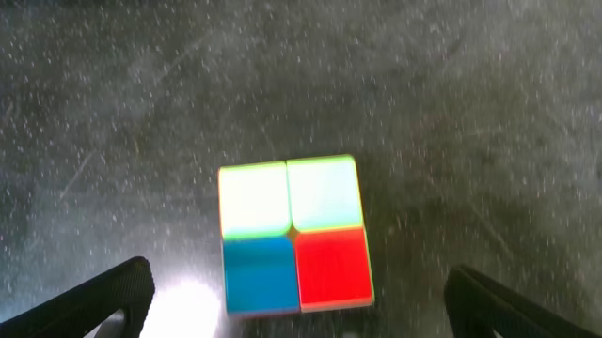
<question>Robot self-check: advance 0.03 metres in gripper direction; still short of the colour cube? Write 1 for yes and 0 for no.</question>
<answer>0</answer>
